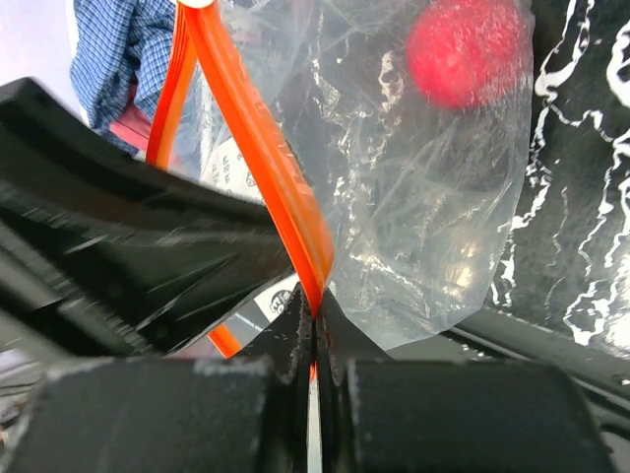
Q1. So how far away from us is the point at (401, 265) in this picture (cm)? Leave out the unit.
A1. 36.1

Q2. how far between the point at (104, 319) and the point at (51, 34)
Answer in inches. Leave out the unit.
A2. 27.7

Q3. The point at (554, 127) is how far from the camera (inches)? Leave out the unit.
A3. 10.3

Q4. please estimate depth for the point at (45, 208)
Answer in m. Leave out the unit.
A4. 0.105

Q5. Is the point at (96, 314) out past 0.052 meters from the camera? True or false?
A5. true

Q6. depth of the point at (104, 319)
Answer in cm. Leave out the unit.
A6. 13.0

